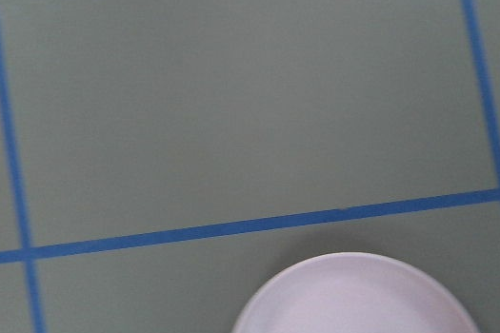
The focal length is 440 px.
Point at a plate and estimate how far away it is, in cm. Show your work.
Location: (349, 303)
Edge pixels: (248, 303), (460, 303)
Size in pixels = 460 - 248 = 212 px
True size: about 17.7 cm
Depth = focal length * true size / size in pixels = 440 * 17.7 / 212 = 36.7 cm
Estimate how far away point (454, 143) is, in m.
0.381
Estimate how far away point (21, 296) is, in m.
0.389
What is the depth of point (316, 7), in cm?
38.9
